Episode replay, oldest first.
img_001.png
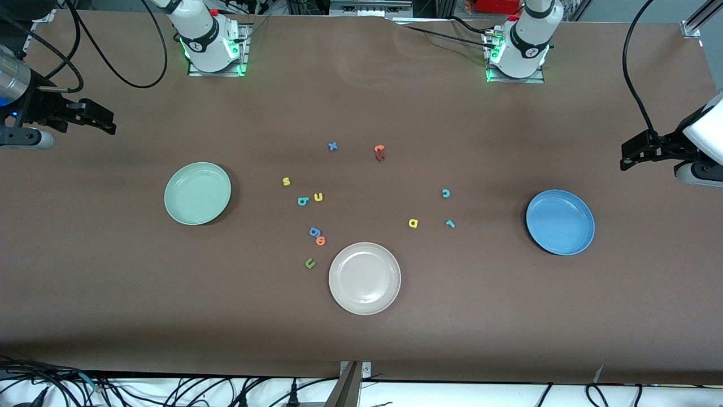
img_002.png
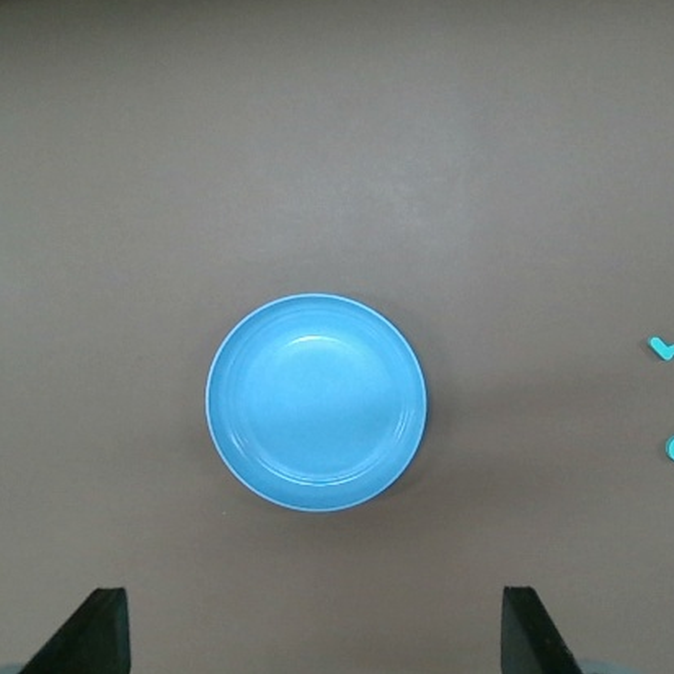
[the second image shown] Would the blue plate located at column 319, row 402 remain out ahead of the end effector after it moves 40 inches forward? No.
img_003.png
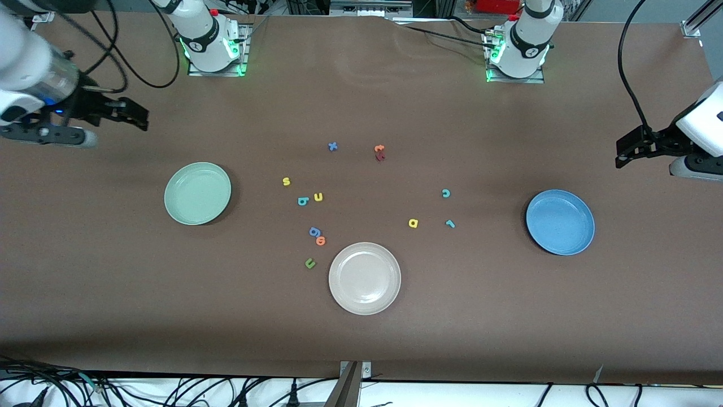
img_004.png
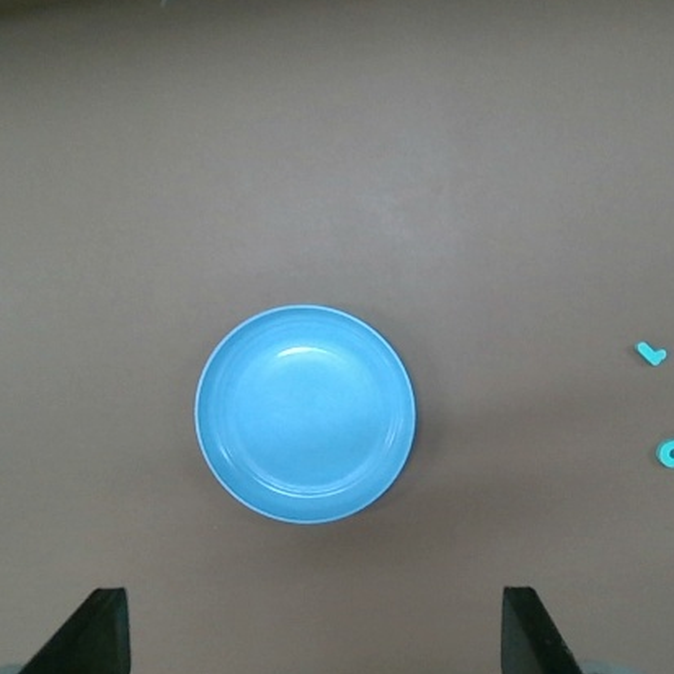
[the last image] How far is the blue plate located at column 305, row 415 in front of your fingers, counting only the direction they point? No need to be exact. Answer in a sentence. The blue plate located at column 305, row 415 is 16 inches ahead.
